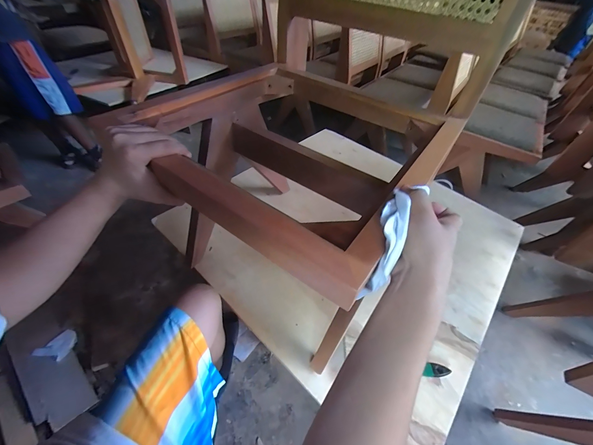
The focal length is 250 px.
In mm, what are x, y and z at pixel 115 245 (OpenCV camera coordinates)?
(-888, 111, 1250)

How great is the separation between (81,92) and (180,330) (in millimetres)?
1647

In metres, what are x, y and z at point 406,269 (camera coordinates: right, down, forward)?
(0.117, 0.050, 0.271)

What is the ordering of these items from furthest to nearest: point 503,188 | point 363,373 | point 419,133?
point 503,188 > point 419,133 > point 363,373

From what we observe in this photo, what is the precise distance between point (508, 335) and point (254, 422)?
1081 mm

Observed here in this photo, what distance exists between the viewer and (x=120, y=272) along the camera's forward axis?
3.844ft

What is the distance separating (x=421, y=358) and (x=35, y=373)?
1215 mm

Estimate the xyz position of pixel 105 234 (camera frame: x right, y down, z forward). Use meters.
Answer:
(-0.960, 0.060, 1.279)

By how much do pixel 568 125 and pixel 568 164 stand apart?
0.59 meters

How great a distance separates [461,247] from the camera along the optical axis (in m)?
0.88

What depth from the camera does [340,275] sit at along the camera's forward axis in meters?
0.24

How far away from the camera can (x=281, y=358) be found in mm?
602

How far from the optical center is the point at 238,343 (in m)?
0.98

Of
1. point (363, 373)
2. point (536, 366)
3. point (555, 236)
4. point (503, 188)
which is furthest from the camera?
point (503, 188)

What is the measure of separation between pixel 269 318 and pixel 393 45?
227.8 centimetres

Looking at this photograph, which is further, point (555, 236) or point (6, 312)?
point (555, 236)

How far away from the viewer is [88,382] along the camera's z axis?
87.1cm

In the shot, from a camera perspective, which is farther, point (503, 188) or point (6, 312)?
point (503, 188)

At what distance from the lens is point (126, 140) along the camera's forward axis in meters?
0.32

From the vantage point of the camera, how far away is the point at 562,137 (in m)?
1.65

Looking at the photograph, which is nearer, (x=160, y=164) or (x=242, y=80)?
(x=160, y=164)

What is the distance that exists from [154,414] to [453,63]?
170.9 centimetres

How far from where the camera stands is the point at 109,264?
118.8 cm
